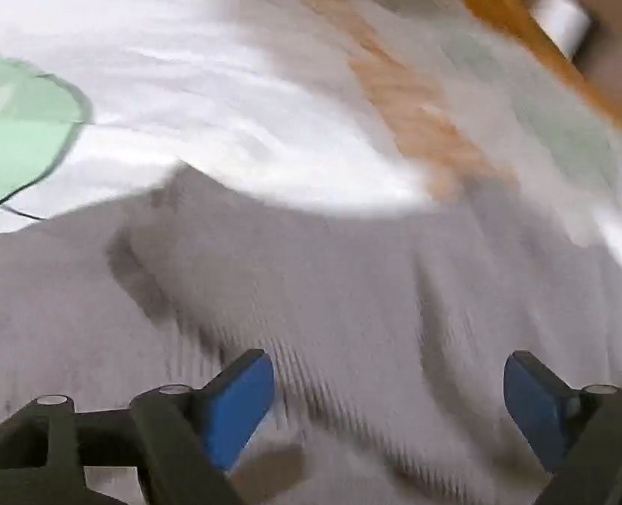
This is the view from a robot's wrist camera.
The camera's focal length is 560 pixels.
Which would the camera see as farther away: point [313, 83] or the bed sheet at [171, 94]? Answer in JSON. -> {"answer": "point [313, 83]"}
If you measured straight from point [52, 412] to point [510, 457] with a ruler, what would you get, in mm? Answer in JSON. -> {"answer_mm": 207}
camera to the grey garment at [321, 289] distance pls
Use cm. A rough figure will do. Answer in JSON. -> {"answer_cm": 27}
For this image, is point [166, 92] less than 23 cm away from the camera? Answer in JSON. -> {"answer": false}
